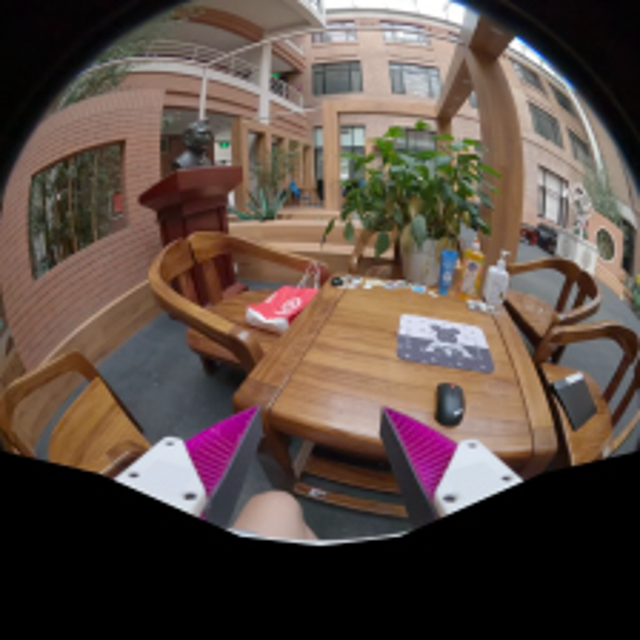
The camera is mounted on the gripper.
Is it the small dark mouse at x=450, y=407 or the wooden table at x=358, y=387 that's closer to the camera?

The small dark mouse.

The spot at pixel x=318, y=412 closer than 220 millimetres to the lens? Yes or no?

No.

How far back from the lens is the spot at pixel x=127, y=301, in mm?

About 1544 millimetres.

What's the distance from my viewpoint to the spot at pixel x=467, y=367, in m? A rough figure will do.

About 0.50 metres.

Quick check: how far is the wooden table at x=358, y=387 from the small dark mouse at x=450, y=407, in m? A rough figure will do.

About 0.18 metres.

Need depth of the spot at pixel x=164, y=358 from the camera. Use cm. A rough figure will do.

About 142 centimetres.

